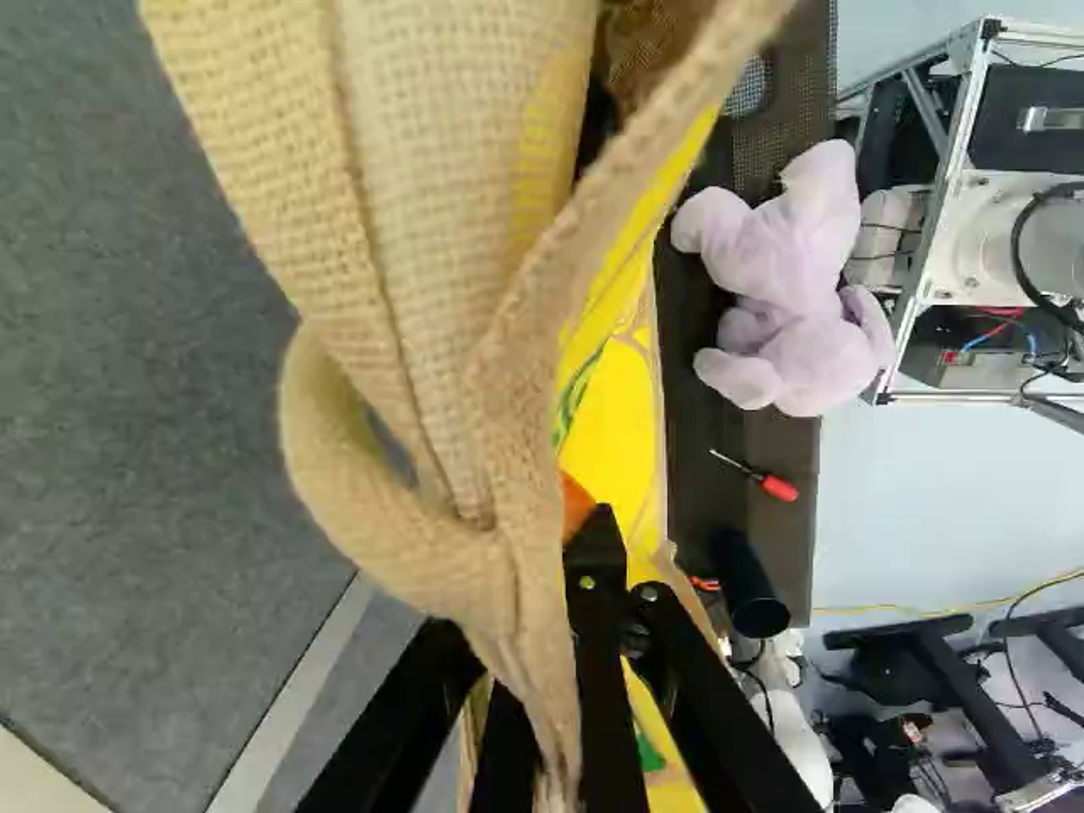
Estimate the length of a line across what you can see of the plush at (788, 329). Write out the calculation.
Actual size ≈ 24.0 cm
Opposite edges: (762, 203), (806, 415)
Size in the image = √((806 − 762)² + (415 − 203)²) = 217 px
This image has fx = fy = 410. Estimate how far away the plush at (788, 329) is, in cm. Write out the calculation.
Distance = focal length × actual size ÷ size in the image = 410 × 24.0 ÷ 217 = 45.3 cm
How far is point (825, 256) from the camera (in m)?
0.423
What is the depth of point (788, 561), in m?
0.782
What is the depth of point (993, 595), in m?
1.611
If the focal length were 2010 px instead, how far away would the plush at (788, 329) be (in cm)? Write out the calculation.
Distance = focal length × actual size ÷ size in the image = 2010 × 24.0 ÷ 217 = 222.3 cm
